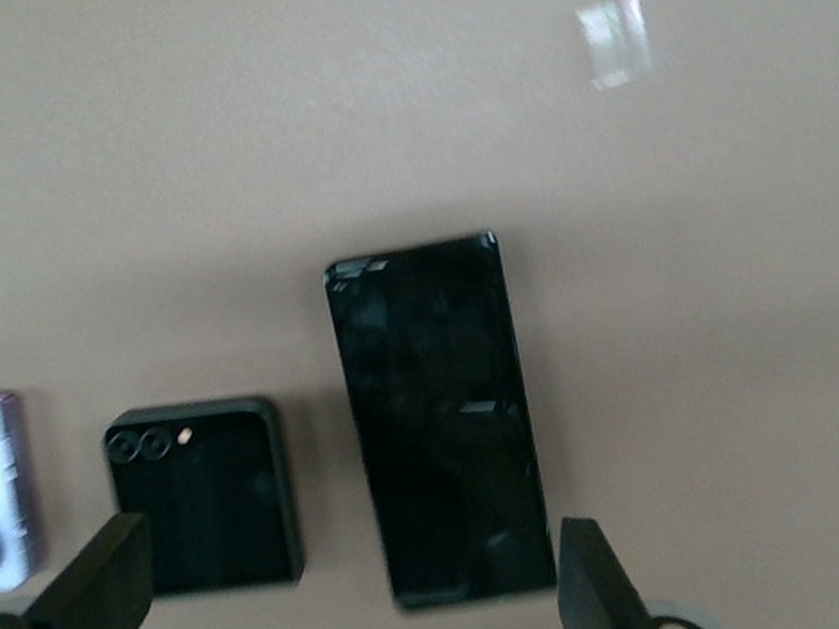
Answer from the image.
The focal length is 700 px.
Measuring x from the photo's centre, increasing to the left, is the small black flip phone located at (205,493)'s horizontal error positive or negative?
positive
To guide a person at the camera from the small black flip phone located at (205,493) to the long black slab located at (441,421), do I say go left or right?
right
